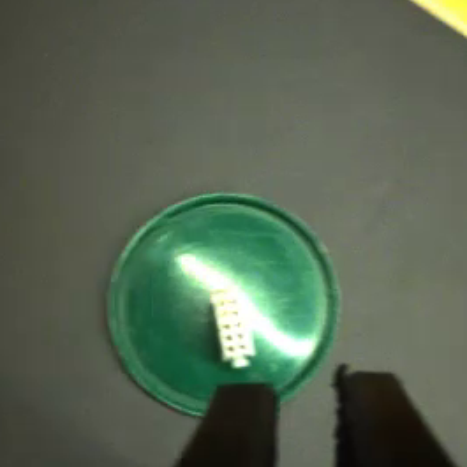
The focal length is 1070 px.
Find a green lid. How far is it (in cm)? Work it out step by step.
Pixel: (270, 256)
Endpoints: (109, 322), (335, 279)
Apparent size = sqrt((335 - 109)^2 + (322 - 279)^2) = 230 px
True size: about 8.0 cm
Distance = focal length * true size / apparent size = 1070 * 8.0 / 230 = 37.2 cm
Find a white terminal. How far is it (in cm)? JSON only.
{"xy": [228, 328], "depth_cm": 36.3}
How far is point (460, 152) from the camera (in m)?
0.377
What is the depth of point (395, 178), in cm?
37.4
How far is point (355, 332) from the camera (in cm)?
37.6
